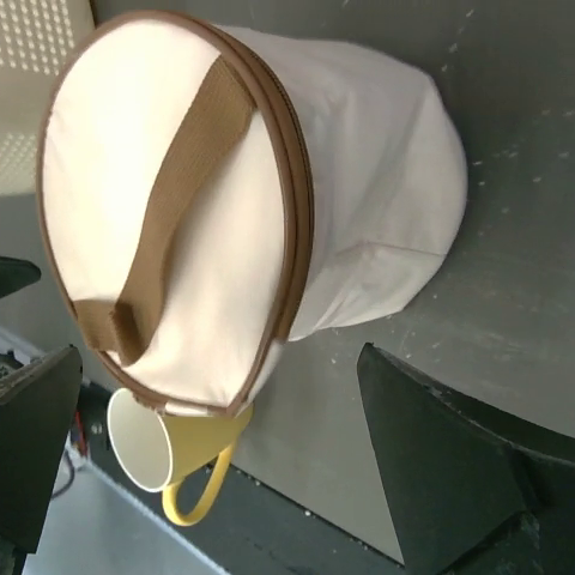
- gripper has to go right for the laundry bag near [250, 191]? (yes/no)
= yes
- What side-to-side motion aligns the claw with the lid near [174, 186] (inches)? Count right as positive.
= -0.7
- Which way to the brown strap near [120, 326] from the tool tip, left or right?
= left
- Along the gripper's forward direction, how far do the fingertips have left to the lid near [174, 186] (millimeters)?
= 62
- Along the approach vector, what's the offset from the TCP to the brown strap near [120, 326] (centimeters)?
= 4.8
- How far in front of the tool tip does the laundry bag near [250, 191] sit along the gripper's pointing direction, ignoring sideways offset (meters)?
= 0.043
